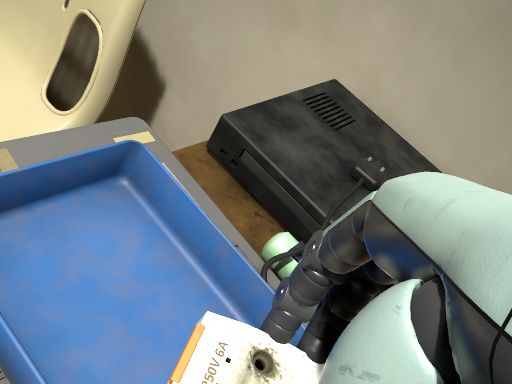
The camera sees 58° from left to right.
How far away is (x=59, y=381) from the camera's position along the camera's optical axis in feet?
0.847

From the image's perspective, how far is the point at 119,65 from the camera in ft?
2.585

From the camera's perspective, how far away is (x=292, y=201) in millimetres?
469

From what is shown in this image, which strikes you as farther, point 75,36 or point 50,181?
point 75,36

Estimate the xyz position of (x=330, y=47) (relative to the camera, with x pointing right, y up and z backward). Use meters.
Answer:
(0.130, 0.251, -0.805)

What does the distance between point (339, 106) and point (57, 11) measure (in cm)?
53.5

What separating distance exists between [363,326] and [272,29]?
843mm

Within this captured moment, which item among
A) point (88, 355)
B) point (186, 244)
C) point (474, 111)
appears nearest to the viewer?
point (88, 355)

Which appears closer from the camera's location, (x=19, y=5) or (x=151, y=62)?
(x=19, y=5)

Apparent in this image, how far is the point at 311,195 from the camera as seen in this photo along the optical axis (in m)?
0.463

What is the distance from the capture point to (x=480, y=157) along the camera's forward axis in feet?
2.323

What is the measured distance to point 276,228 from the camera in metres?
0.491

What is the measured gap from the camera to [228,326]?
0.180 metres

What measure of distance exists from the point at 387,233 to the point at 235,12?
874 mm

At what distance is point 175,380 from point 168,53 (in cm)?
99.2

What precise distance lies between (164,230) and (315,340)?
0.654 feet

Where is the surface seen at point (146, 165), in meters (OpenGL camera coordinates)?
(-0.085, 0.020, -0.358)

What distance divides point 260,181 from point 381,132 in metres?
0.227

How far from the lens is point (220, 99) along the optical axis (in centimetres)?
100.1

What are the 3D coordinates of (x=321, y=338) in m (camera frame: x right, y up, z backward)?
(0.027, -0.060, -0.190)

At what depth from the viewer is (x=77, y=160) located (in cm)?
32.1

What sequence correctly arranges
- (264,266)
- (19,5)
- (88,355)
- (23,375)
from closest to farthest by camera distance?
1. (23,375)
2. (88,355)
3. (264,266)
4. (19,5)
